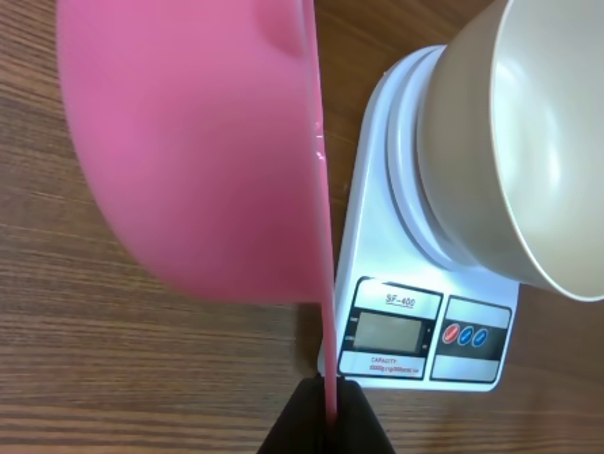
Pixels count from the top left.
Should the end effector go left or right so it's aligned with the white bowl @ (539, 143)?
right

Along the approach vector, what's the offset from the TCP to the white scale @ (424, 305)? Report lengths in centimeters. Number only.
15.3

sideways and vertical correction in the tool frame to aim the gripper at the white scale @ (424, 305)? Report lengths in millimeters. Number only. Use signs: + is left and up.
-55, -77

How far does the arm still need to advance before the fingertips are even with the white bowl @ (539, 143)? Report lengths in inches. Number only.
8.8

